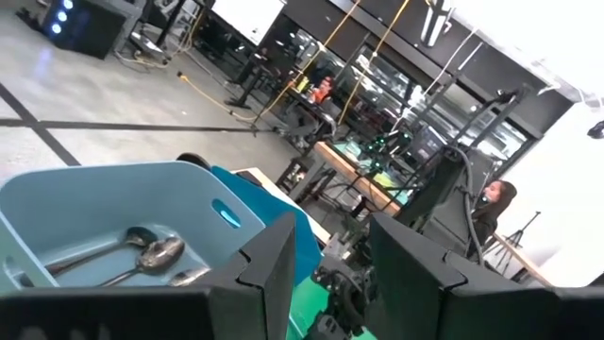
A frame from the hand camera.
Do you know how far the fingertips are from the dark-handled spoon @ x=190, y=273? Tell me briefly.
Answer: The gap is 365 mm.
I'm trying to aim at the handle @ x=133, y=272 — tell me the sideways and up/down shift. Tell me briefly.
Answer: It needs 226 mm left and 192 mm down.
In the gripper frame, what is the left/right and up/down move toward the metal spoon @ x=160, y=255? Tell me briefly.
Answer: That's 201 mm left and 184 mm down.
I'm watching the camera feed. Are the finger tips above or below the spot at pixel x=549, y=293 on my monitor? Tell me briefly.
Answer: In the camera image, the finger tips are above the spot at pixel x=549, y=293.
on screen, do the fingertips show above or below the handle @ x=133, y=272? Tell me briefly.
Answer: In the 2D image, the fingertips are above the handle @ x=133, y=272.
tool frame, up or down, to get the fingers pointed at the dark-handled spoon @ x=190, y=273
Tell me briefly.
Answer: It's down in the gripper's frame.
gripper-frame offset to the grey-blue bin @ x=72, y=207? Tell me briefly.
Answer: It's 255 mm left, 87 mm down and 188 mm forward.
